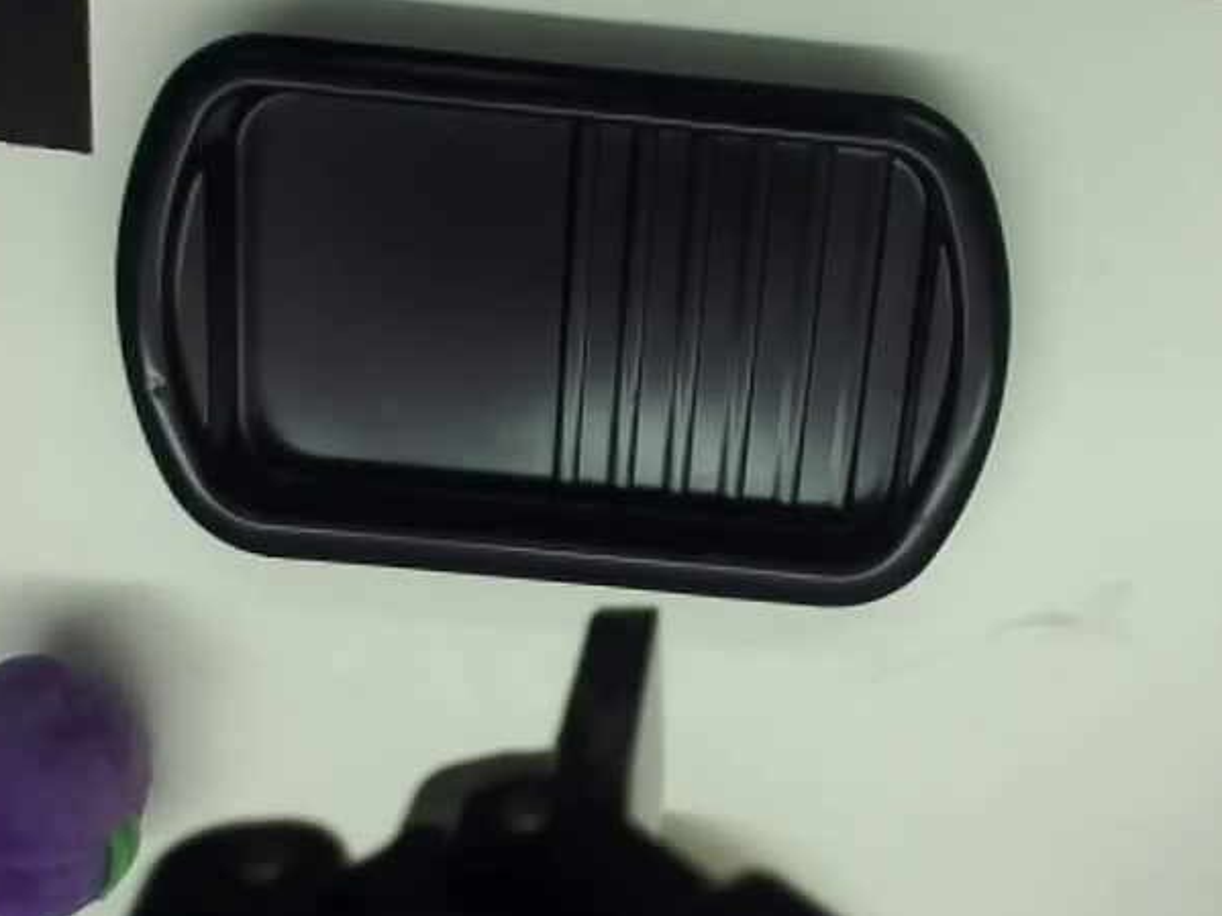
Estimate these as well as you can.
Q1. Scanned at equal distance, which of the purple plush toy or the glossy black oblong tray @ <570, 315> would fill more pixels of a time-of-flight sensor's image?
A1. The glossy black oblong tray.

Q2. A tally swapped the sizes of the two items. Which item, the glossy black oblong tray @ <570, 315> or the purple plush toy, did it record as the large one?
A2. The purple plush toy.

